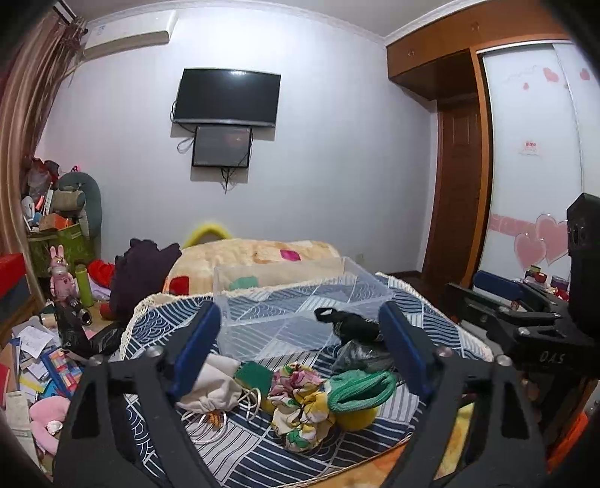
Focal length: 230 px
[request] Under 1 ft from the camera, the spot at (261,382)? Answer yes or no.
[reply] yes
[request] How much more remote from the camera is the spot at (438,150) than the spot at (161,176)? (in feet) Digits only.
[reply] 2.1
[request] What's the distance between the spot at (161,176) and the spot at (278,330)? (in feet) Digits only.
[reply] 5.1
[request] Measured from the camera, is the spot at (345,140) farther than the spot at (278,330)? Answer yes or no.
[reply] yes
[request] I want to know how far the spot at (325,90) is from the camera. (in feet) Digits only.
[reply] 5.2
[request] At what distance from the camera does the spot at (273,167) appear? (in feet) Digits only.
[reply] 5.3
[request] how far is it the spot at (345,140) to the spot at (438,150)
(in feet) Digits only.
[reply] 3.8
